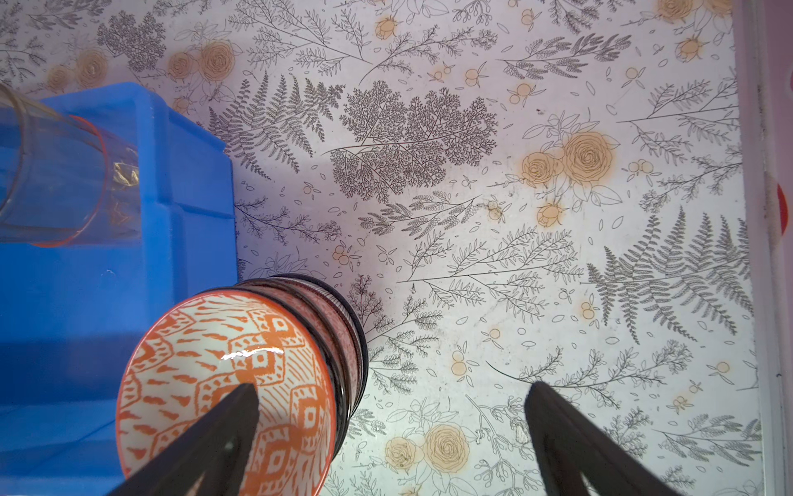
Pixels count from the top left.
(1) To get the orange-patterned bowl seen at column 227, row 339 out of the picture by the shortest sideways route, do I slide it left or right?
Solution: Left
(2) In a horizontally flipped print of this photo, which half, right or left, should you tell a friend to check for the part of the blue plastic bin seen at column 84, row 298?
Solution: Right
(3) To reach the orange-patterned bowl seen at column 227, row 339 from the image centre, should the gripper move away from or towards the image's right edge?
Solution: Away from
